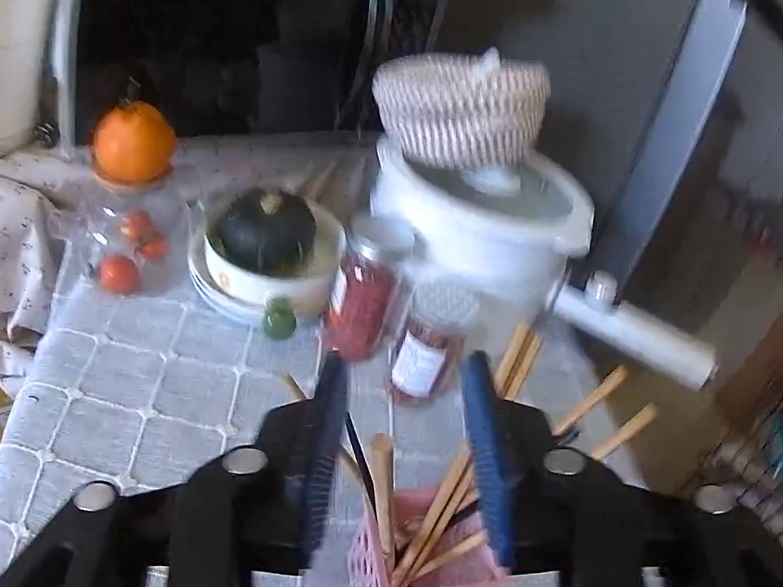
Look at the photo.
The estimated width of the dark green squash is 102 mm.
